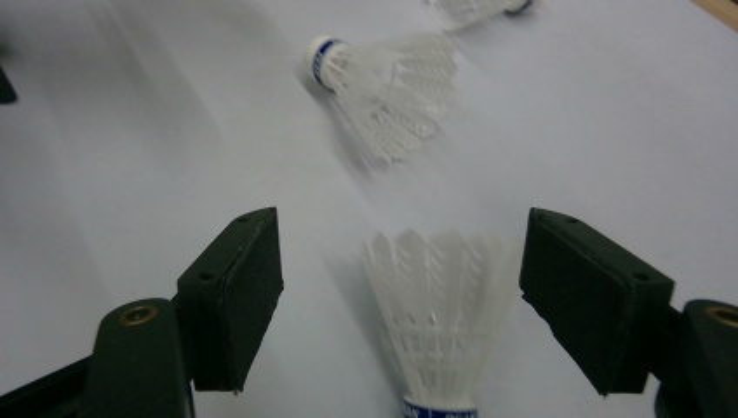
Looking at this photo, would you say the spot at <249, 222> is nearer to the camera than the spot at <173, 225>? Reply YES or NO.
YES
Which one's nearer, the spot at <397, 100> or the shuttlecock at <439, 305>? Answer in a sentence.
Looking at the spot at <397, 100> and the shuttlecock at <439, 305>, the camera sits closer to the shuttlecock at <439, 305>.
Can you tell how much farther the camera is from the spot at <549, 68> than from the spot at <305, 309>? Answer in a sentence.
From the viewpoint, the spot at <549, 68> is farther than the spot at <305, 309> by approximately 9.3 centimetres.
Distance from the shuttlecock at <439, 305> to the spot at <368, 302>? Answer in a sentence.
The estimated distance from the shuttlecock at <439, 305> to the spot at <368, 302> is 3.0 centimetres.
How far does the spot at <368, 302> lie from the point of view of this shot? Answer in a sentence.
The range from the camera to the spot at <368, 302> is 16.0 centimetres.
